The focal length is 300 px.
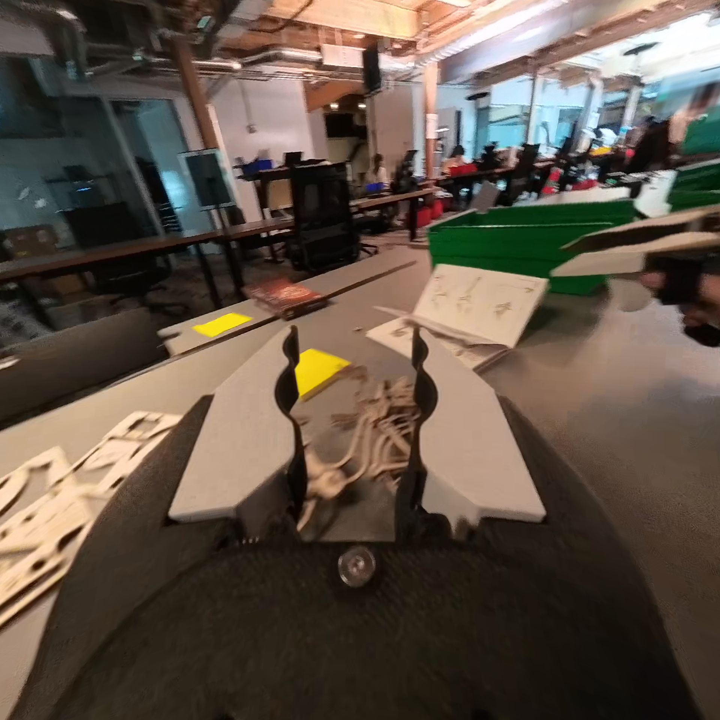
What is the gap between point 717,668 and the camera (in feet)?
0.409

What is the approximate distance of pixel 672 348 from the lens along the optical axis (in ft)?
1.023

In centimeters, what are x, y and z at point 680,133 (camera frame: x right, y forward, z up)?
(304.5, 287.0, 215.0)

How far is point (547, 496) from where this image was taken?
2.56 inches

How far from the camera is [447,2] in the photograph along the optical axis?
4628mm

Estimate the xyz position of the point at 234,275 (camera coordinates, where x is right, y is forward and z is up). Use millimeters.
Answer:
(-1039, 2510, 699)

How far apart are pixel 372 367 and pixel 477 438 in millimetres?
283

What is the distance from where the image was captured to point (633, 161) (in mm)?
3294

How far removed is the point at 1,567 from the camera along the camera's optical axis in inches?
7.96

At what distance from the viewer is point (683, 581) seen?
0.493 feet

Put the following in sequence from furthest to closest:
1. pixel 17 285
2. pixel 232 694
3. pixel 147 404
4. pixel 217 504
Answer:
pixel 17 285 → pixel 147 404 → pixel 217 504 → pixel 232 694

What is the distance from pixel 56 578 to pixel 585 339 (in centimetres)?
50.4

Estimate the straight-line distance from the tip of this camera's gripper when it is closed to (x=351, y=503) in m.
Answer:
0.130

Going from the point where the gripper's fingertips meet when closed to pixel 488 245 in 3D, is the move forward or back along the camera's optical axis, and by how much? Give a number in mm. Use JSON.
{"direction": "forward", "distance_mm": 348}

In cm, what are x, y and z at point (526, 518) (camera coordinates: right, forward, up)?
(3.4, 6.1, -3.2)

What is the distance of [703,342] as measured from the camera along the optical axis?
0.273 meters

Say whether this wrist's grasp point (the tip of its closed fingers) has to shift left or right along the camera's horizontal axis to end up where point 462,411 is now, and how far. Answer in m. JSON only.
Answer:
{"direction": "right", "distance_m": 0.029}

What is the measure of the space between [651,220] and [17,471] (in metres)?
0.629

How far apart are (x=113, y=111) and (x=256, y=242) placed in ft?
14.905

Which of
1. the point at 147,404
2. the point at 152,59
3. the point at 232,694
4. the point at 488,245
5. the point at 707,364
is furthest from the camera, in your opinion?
the point at 152,59

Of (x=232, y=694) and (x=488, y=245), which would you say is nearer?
(x=232, y=694)

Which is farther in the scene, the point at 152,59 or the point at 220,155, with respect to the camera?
the point at 152,59

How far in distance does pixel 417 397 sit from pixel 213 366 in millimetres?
377

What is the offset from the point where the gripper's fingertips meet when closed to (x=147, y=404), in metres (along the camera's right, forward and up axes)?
(-0.251, 0.205, -0.067)

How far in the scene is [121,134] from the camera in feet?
15.125

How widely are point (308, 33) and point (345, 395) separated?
7207 millimetres

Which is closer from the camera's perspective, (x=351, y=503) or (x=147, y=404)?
(x=351, y=503)
